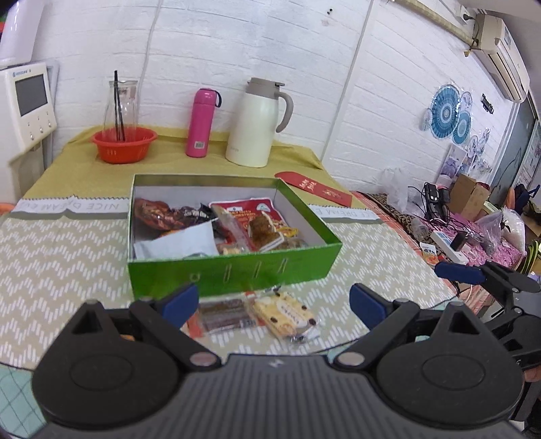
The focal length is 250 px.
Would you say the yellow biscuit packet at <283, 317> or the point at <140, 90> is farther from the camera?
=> The point at <140, 90> is the farther one.
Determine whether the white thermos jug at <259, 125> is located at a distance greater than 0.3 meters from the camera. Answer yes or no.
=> Yes.
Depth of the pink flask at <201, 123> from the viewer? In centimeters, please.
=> The camera is 63.2 centimeters from the pink flask at <201, 123>.
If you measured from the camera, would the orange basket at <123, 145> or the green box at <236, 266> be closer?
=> The green box, by the look of it.
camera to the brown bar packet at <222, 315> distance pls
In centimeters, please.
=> Roughly 26.5 centimeters.
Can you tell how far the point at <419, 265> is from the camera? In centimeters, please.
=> The depth is 49.4 centimeters.
